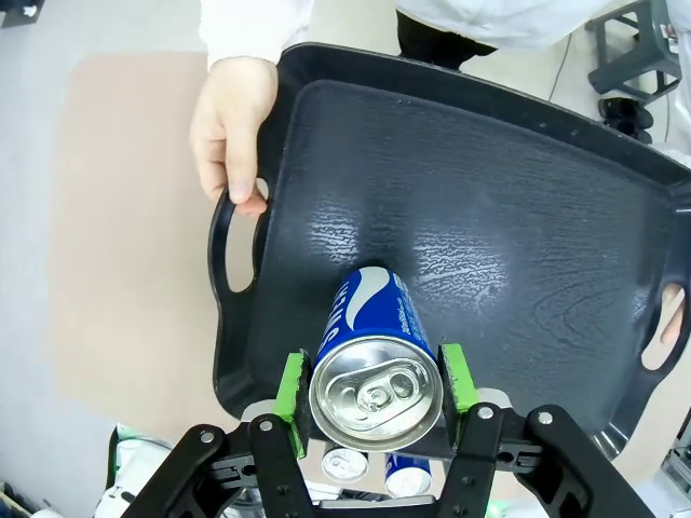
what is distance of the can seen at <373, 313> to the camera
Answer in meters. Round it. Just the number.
0.16
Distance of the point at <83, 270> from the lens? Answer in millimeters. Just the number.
510
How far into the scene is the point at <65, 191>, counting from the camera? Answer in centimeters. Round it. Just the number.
49
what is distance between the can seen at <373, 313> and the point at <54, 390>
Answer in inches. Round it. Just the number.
88
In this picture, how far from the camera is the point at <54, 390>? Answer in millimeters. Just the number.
1611
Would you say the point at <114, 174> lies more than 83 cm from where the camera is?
no
